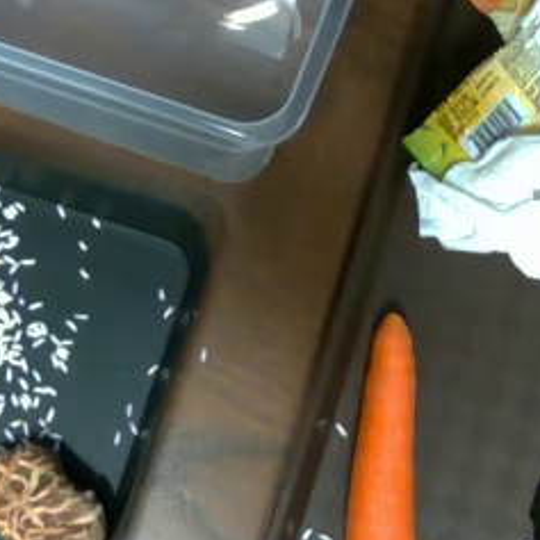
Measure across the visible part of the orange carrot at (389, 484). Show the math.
True size ≈ 2.6 cm
Edges: (352, 484), (413, 484)
Apparent size = 413 − 352 = 61 px
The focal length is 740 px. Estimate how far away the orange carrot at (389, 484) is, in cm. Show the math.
Depth = focal length × true size / apparent size = 740 × 2.6 / 61 = 31.5 cm
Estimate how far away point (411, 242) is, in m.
0.36
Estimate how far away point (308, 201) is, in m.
0.36
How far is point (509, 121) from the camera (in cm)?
33.3
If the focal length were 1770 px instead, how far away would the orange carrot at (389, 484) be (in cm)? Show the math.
Depth = focal length × true size / apparent size = 1770 × 2.6 / 61 = 75.4 cm
